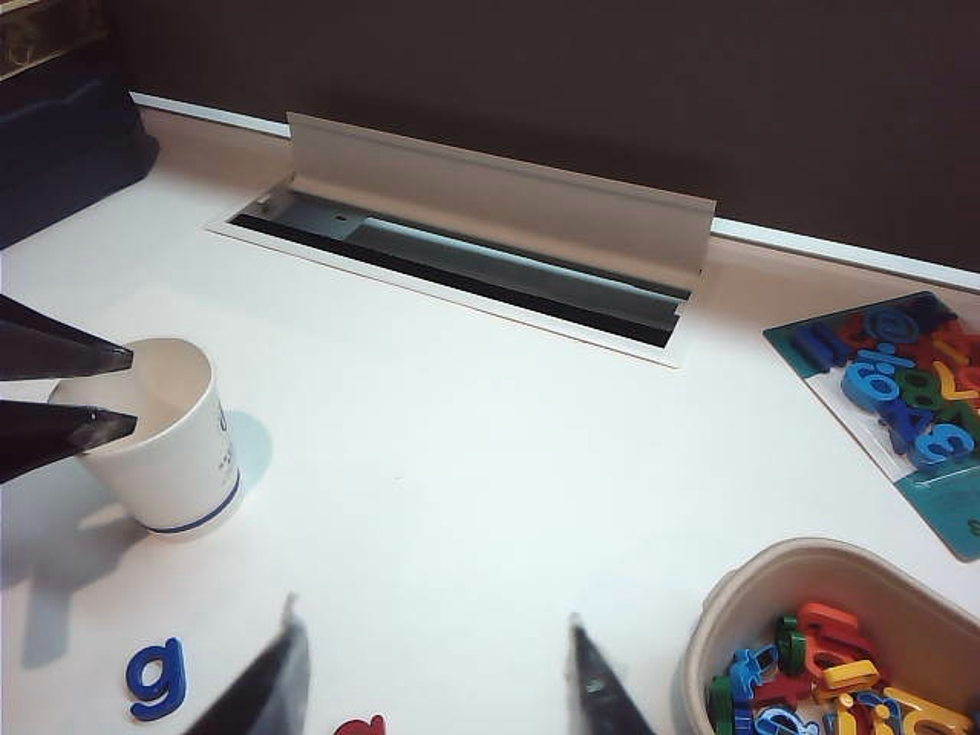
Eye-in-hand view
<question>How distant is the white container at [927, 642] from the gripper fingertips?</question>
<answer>approximately 26.5 centimeters</answer>
